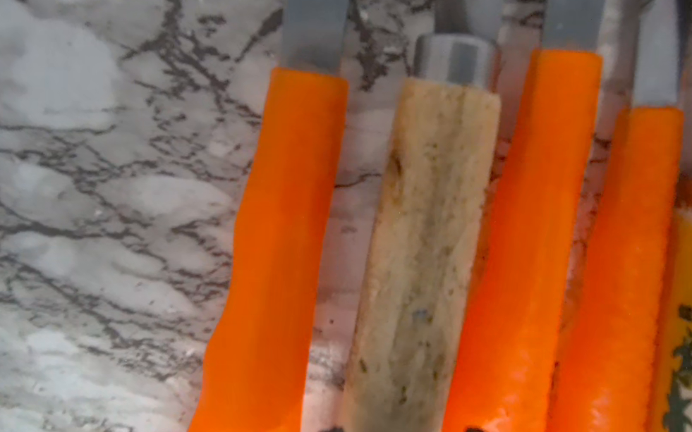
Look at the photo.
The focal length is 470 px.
The range from the camera to the surface at (x=319, y=95) is ninety-five millimetres.
The scene depth at the surface at (x=630, y=425) is one hundred eleven millimetres.
The camera's distance to the surface at (x=13, y=204) comes out to one hundred eleven millimetres.
Looking through the camera, the surface at (x=178, y=297) is about one hundred seventeen millimetres away.
Measured from the camera, the surface at (x=305, y=32) is ninety-six millimetres away.
The surface at (x=406, y=411) has a depth from the camera of ninety-eight millimetres.
From the viewpoint of this photo, the surface at (x=484, y=266) is one hundred five millimetres away.
